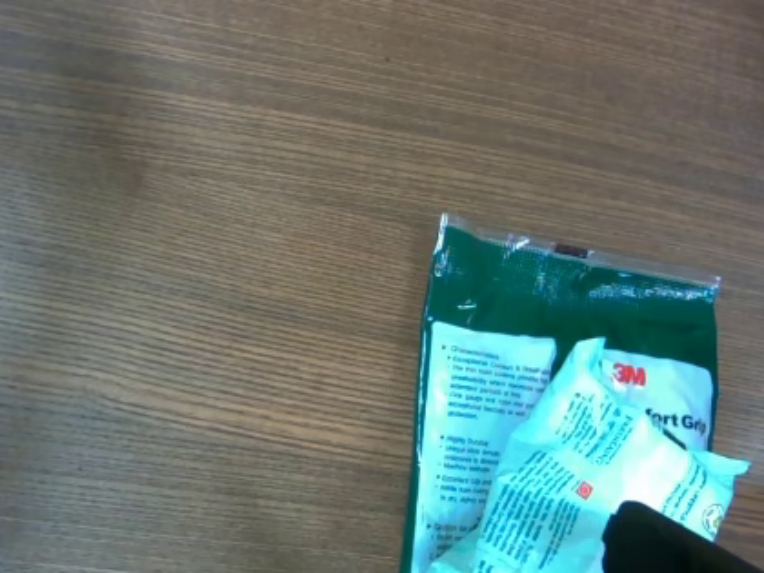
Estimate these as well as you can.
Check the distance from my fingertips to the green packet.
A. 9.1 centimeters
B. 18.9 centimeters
B
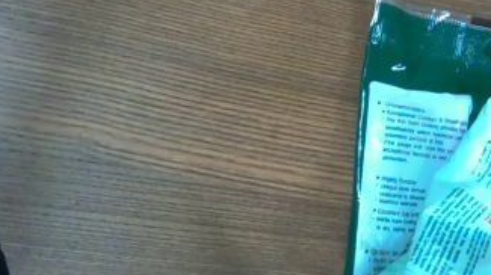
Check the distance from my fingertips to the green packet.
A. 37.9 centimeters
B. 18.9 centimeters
B
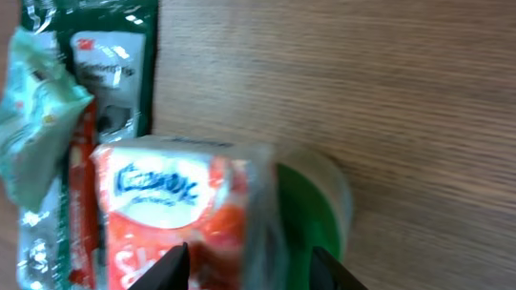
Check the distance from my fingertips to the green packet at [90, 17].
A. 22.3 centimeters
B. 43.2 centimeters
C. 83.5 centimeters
A
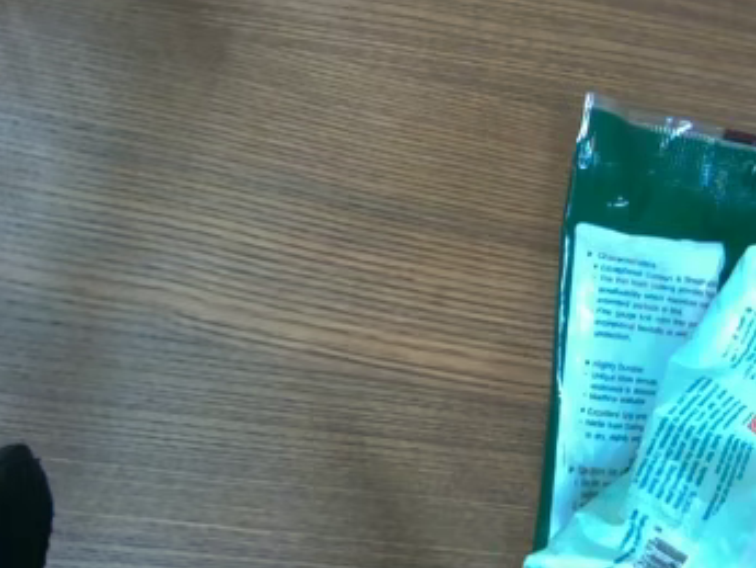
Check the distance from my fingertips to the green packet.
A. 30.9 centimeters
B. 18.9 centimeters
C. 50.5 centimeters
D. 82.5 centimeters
B
